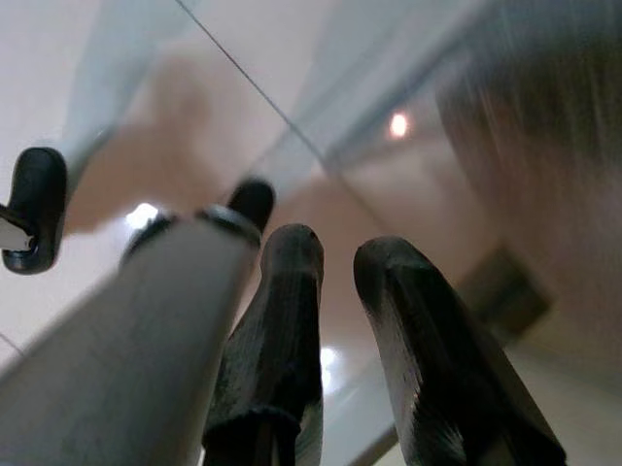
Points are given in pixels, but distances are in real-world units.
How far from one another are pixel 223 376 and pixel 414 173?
58.9 cm

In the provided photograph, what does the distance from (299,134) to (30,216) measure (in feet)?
1.340

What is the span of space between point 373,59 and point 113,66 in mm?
382

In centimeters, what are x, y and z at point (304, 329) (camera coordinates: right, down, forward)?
(-0.1, 1.6, 6.2)

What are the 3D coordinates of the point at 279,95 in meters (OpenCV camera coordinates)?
(-0.048, -0.201, 0.594)

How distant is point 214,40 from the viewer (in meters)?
0.579

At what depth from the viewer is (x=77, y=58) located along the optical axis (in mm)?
568

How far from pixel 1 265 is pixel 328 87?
1.869 ft

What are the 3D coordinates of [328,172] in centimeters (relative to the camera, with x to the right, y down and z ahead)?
(2.6, -8.7, 61.3)

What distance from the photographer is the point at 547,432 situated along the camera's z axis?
0.062 m

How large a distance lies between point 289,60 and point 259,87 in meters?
0.059

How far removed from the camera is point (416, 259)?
81 millimetres

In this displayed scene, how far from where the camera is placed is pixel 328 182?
616 millimetres

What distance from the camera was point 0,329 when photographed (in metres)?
0.607

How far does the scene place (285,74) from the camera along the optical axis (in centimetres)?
58.9

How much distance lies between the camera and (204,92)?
23.13 inches

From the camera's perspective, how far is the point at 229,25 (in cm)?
57.4

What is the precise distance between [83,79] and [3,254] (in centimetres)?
28.0
